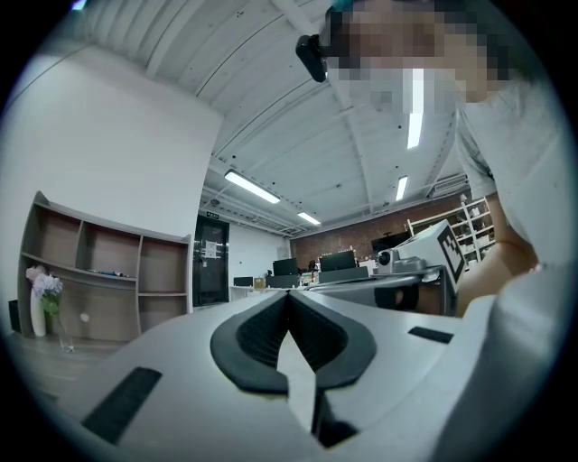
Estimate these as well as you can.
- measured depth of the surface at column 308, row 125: 1.510 metres
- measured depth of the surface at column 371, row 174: 2.459 metres
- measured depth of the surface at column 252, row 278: 2.940 metres
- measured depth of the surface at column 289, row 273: 2.571 metres
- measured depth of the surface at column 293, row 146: 1.820 metres
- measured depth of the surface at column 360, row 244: 3.910 metres
